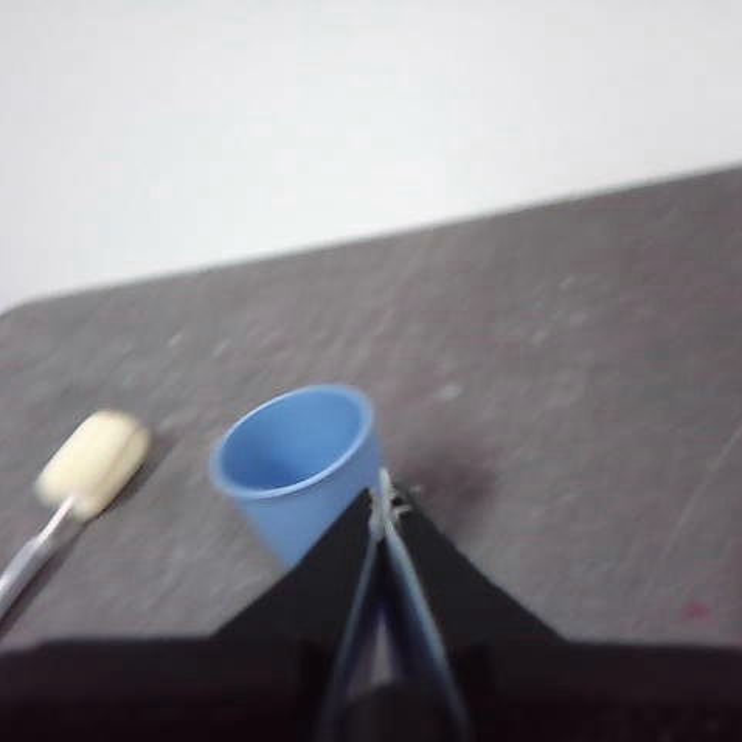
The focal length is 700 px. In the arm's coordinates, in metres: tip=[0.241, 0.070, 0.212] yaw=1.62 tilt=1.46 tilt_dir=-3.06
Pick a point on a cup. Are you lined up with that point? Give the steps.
Cup: at (295, 463)
Going straight down, the gripper lands: below the picture
Gap right in the picture ≈ -0.083 m
Gap up in the picture ≈ 0.218 m
Picture right, in the arm's axes = (cos(yaw), sin(yaw)) = (cos(1.62), sin(1.62)) = (-0.049, 0.999)
Picture up, in the arm's axes = (-sin(yaw), cos(yaw)) = (-0.999, -0.049)
Move = gap right × picture right + gap up × picture up = -0.083 × (-0.049, 0.999) + 0.218 × (-0.999, -0.049) = (-0.214, -0.094) m
Goal = tip + move = (0.241, 0.070) + (-0.214, -0.094) = (0.027, -0.024) m
Length of the move = √((-0.214)² + (-0.094)²) = 0.234 m
Lined up (within 0.02 m)? 0.234 ≥ 0.02, so no
